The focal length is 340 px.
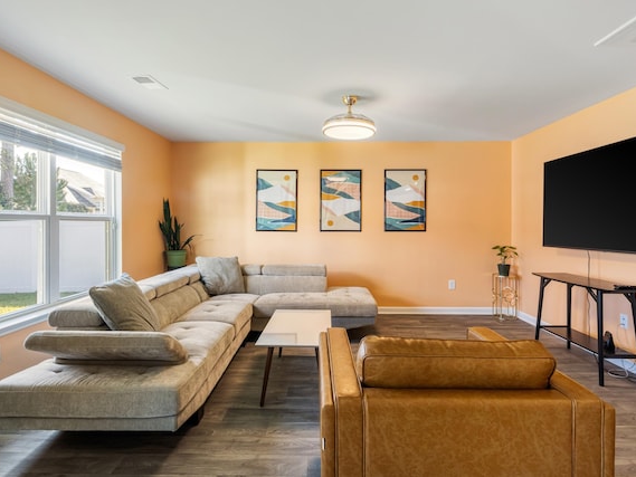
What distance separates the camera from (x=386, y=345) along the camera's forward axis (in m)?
1.26

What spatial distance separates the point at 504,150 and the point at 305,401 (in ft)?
14.0

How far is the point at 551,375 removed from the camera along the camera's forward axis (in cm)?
127

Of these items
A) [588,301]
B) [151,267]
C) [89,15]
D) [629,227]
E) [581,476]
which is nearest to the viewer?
[581,476]

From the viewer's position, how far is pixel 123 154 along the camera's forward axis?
3.58 metres

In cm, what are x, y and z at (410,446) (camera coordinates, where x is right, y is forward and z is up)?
(31, 117, -71)

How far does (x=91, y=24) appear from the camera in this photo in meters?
1.91

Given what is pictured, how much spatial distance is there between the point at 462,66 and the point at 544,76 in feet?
2.42

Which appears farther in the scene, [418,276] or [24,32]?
[418,276]

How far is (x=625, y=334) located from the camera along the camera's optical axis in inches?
120

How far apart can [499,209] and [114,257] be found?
4.88m

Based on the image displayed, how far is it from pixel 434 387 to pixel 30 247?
9.64 ft

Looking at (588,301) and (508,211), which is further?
(508,211)

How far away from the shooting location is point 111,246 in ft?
11.5

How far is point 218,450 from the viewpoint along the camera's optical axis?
72.2 inches

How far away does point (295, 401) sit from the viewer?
7.78 ft

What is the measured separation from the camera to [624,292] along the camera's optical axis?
2.62m

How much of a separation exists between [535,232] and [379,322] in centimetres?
221

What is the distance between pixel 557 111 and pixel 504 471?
361 cm

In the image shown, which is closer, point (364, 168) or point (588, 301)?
point (588, 301)

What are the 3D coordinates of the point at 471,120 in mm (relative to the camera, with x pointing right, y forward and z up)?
(1666, 3780, 1295)

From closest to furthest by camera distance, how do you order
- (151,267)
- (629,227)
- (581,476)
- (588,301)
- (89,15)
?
(581,476) < (89,15) < (629,227) < (588,301) < (151,267)

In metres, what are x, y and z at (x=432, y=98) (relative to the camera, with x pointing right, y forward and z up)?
(1.03, 3.14, 1.28)
